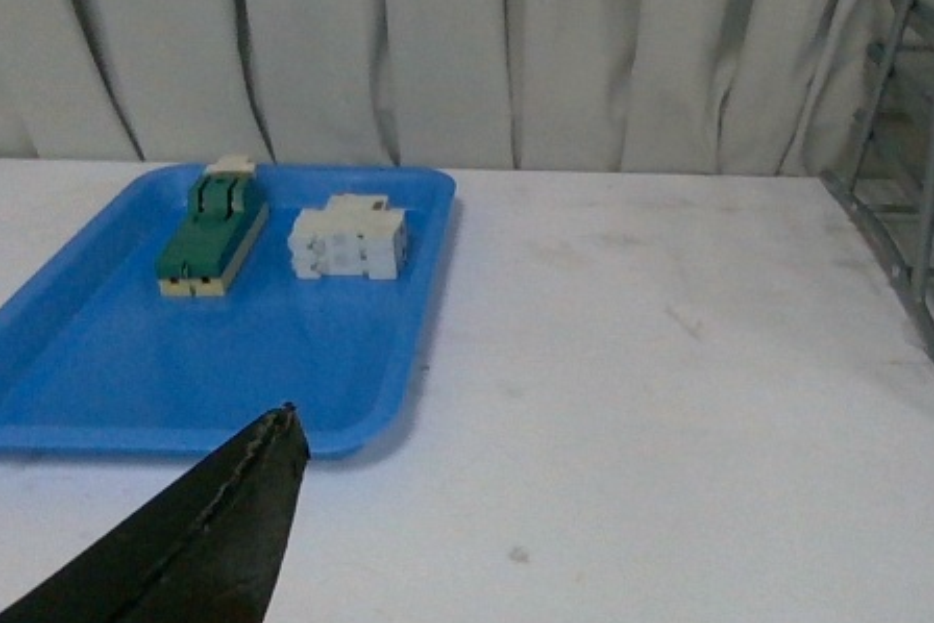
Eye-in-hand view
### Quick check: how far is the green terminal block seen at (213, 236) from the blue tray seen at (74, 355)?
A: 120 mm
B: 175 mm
A

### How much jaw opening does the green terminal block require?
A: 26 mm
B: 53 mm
B

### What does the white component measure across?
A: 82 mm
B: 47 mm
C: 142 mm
A

